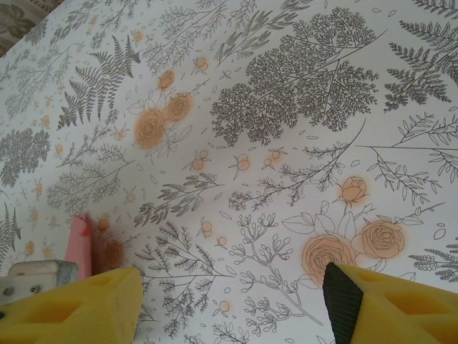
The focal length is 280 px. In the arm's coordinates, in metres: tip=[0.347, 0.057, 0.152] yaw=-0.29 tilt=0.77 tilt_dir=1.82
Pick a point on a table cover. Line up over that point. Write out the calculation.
Table cover: pixel (242, 145)
Going straight down, the gripper lands at: (312, 249)
Error right in the picture ≈ -0.056 m
Error up in the picture ≈ 0.091 m
Picture right, in the arm's axes = (cos(yaw), sin(yaw)) = (cos(-0.29), sin(-0.29)) = (0.958, -0.286)
Picture up, in the arm's axes = (-sin(yaw), cos(yaw)) = (0.286, 0.958)
Move = error right · picture right + error up · picture up = -0.056 · (0.958, -0.286) + 0.091 · (0.286, 0.958) = (-0.028, 0.103) m
Goal = tip + move = (0.347, 0.057) + (-0.028, 0.103) = (0.319, 0.160) m
Length of the move = √((-0.028)² + 0.103²) = 0.107 m
Lined up before the move (within 0.02 m)? 0.107 ≥ 0.02, so no
